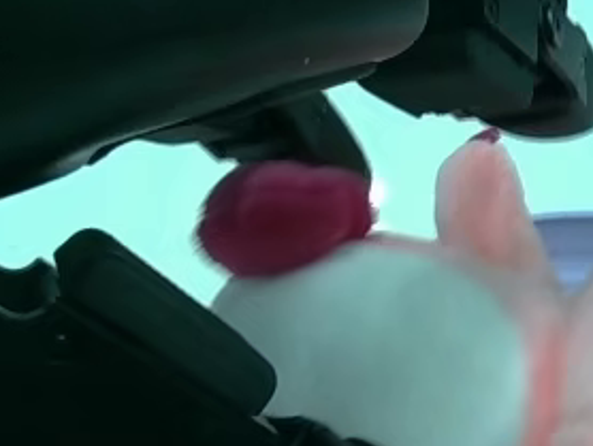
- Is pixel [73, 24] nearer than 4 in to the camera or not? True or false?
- True
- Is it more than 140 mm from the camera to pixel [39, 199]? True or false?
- True
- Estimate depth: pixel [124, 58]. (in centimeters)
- 6.9 cm
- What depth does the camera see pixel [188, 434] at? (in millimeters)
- 92 mm
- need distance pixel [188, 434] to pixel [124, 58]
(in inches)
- 1.7 in
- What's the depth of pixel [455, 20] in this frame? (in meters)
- 0.121 m
